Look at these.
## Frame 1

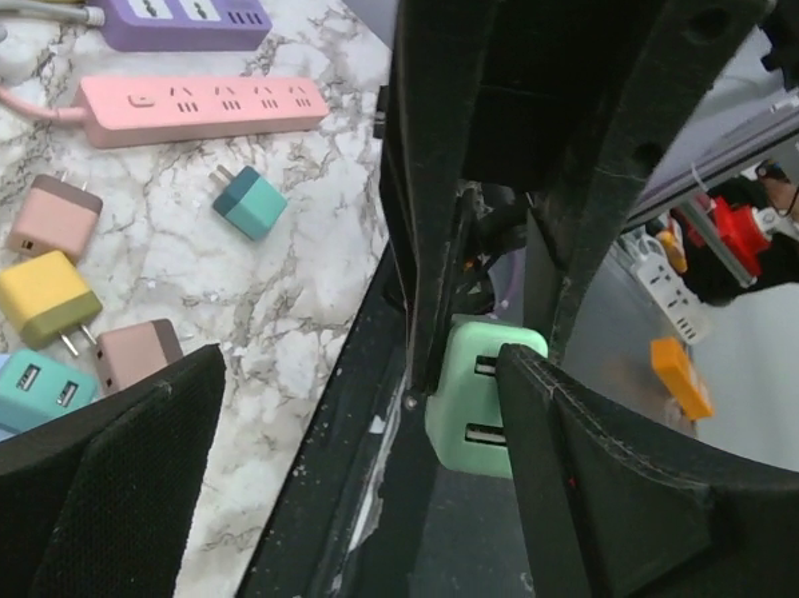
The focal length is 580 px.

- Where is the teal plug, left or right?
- left
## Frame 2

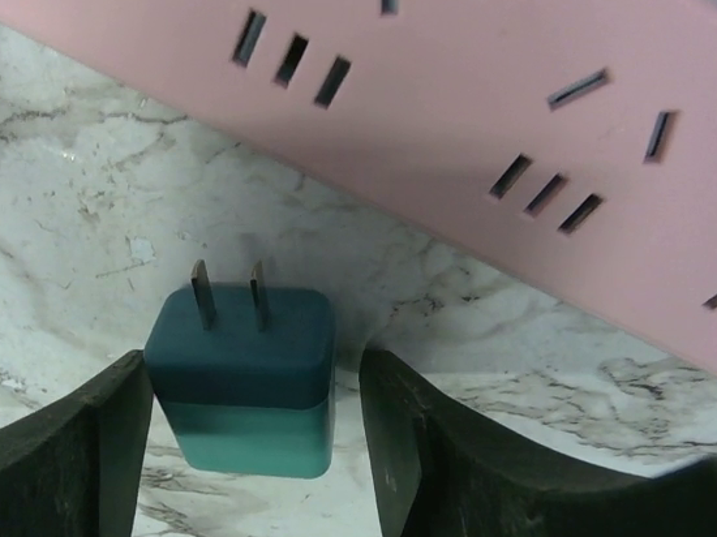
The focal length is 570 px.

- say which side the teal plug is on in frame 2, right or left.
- left
